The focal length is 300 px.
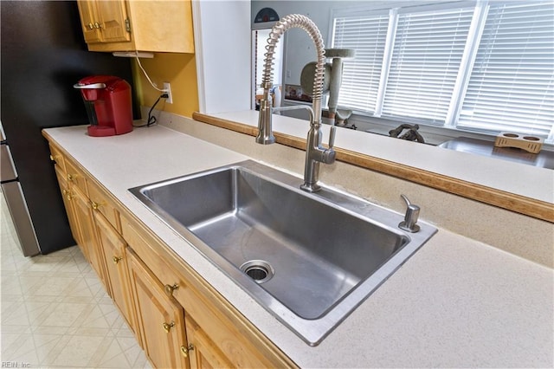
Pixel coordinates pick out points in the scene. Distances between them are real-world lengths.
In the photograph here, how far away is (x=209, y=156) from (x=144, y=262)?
576mm

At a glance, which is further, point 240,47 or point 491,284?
point 240,47

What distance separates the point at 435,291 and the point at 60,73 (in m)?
2.08

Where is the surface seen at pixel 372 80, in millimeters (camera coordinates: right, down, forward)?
(1205, -1314, 3730)

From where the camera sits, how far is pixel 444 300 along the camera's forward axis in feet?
1.77

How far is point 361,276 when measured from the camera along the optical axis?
846mm

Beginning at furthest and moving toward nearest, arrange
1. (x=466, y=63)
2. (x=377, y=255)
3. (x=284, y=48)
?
(x=284, y=48)
(x=466, y=63)
(x=377, y=255)

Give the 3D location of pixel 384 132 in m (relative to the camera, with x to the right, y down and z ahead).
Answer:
(1.34, -0.65, 3.68)

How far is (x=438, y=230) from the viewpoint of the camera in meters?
0.77

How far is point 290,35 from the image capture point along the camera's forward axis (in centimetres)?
420

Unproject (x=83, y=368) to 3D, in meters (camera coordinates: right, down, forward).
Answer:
(-0.83, 0.79, 1.28)

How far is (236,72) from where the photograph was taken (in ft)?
5.22

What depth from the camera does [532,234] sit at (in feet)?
2.13

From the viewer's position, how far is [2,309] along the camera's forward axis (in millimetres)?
1561

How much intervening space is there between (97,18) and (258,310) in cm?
162

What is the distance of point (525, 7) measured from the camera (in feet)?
8.59

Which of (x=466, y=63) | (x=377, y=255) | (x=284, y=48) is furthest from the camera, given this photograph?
(x=284, y=48)

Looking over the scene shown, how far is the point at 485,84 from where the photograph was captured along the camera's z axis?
2957 mm

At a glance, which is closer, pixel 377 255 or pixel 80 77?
pixel 377 255

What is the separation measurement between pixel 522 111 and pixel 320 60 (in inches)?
118

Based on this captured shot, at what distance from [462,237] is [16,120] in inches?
83.9

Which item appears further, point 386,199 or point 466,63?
point 466,63

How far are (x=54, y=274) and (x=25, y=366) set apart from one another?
0.65m
